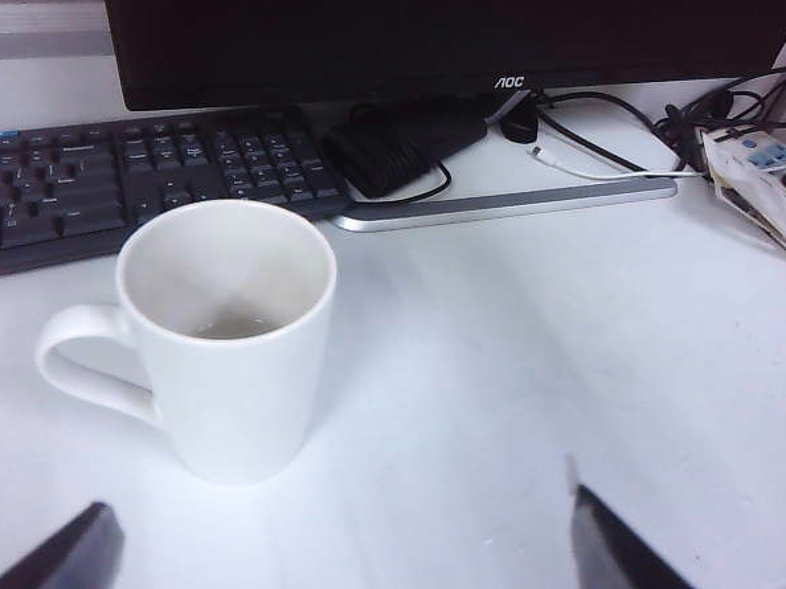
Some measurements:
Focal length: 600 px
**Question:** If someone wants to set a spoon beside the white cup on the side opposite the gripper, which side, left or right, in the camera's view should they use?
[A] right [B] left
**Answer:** [B] left

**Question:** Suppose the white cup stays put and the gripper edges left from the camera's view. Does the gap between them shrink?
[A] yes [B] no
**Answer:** [A] yes

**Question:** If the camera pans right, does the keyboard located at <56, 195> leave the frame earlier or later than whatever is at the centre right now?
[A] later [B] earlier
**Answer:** [B] earlier

